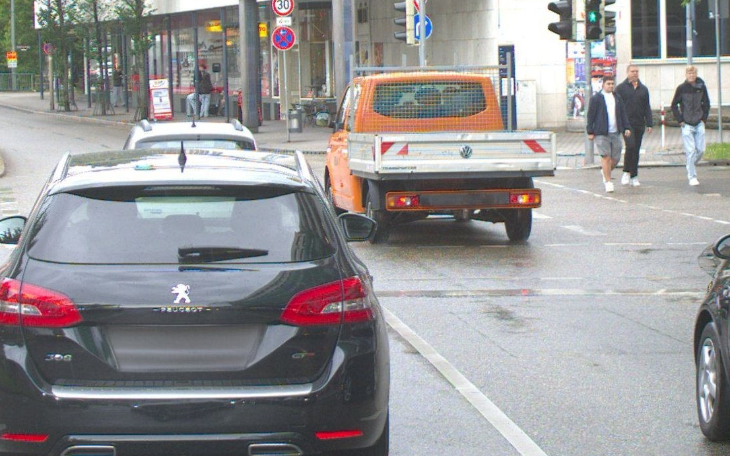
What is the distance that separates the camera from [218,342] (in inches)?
348

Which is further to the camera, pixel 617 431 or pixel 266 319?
pixel 617 431

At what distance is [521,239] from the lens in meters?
26.1

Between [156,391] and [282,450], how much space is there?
55 centimetres

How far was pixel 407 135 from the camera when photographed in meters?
24.2

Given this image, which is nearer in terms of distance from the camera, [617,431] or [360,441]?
[360,441]

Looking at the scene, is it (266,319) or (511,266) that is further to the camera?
(511,266)

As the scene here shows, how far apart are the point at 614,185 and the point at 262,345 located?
27.4 metres

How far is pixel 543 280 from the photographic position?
21.1 metres

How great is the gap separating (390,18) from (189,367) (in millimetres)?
57566

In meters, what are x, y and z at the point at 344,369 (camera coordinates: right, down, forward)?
(-0.08, 0.55, 8.88)

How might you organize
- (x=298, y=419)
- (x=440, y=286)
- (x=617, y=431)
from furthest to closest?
1. (x=440, y=286)
2. (x=617, y=431)
3. (x=298, y=419)

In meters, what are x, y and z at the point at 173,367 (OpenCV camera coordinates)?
(-0.75, 0.55, 8.86)

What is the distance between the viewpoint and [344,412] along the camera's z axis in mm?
8856

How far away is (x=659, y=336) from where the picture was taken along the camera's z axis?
1629 cm

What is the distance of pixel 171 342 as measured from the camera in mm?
8860

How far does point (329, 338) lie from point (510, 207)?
15.6 metres

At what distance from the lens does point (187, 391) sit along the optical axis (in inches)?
349

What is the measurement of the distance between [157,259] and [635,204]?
23256 millimetres

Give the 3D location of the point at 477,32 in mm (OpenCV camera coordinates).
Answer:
(2912, -5043, 58560)

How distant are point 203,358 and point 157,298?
30 cm

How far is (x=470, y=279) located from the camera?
68.7 feet

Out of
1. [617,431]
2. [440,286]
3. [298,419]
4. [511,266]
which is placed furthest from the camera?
[511,266]
